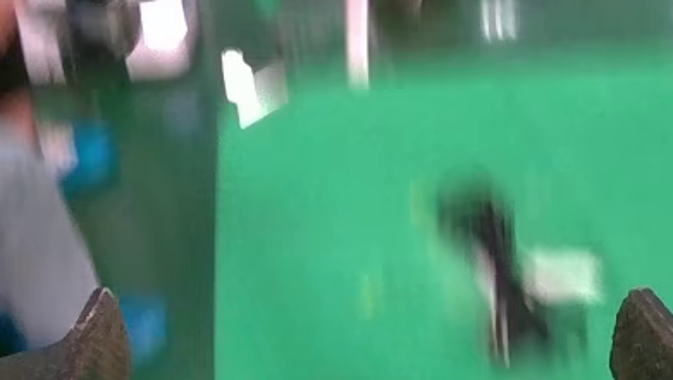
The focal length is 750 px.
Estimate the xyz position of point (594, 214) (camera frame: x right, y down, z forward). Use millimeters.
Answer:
(220, 22, 648)

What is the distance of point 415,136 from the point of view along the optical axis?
72.8 cm

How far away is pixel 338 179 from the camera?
2.239ft

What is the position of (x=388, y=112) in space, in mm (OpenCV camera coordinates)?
(51, -75, 757)

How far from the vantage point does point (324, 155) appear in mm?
708

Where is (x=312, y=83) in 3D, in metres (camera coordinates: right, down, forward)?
(-0.026, -0.109, 0.797)

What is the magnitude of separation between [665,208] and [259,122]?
0.380 meters

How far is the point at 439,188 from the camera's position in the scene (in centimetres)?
67.4

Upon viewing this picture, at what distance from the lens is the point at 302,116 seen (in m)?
0.756

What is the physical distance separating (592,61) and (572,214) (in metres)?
0.249

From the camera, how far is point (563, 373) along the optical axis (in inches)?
20.69

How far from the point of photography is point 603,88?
2.586ft

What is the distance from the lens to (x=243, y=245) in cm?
62.1

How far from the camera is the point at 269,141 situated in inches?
28.50

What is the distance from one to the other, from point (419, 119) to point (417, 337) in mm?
269

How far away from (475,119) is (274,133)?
0.197m
